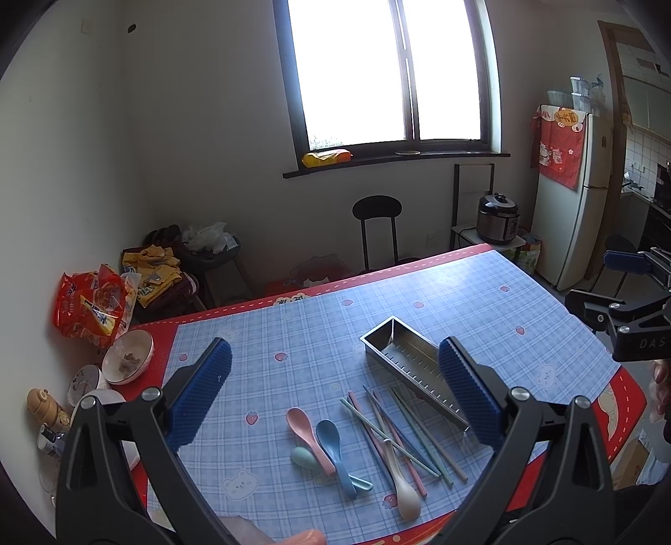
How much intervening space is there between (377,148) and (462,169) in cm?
59.3

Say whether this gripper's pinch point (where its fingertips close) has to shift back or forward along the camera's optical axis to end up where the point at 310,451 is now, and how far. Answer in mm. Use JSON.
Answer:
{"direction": "forward", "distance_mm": 227}

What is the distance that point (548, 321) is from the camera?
492 mm

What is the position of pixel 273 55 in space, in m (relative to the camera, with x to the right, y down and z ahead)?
(-0.312, -1.050, 0.934)

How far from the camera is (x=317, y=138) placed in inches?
51.55

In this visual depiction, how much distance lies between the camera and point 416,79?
1234mm

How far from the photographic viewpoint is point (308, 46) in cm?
100.8

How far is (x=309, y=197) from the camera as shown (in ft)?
4.336

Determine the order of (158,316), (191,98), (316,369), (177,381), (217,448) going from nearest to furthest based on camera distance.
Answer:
1. (177,381)
2. (217,448)
3. (316,369)
4. (158,316)
5. (191,98)

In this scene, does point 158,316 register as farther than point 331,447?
Yes

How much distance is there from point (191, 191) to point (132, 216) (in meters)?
0.343

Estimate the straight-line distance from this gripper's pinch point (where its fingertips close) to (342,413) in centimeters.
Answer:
36.5

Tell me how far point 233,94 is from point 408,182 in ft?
3.515

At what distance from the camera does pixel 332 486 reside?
29.9 cm

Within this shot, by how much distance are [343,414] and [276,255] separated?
111.6 centimetres

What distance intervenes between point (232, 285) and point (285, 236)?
1.318 ft

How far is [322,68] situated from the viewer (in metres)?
1.100

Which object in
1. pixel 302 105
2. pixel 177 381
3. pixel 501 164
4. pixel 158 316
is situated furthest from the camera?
pixel 501 164

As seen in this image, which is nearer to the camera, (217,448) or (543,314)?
(217,448)

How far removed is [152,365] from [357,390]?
53.1 centimetres

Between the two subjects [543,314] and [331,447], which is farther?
[543,314]

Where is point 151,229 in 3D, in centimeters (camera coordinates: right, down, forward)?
(-95.7, -20.5, 108.8)

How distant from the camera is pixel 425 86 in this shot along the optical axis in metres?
1.270

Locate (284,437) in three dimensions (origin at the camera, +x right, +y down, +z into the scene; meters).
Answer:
(-0.093, 0.298, 0.383)

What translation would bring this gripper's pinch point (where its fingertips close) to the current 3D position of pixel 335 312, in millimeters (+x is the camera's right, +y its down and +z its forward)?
(-3, 76, 518)

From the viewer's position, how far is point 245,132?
1.087 metres

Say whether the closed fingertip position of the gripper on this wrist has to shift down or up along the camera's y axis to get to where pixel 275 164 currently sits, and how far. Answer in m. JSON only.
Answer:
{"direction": "up", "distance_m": 0.556}
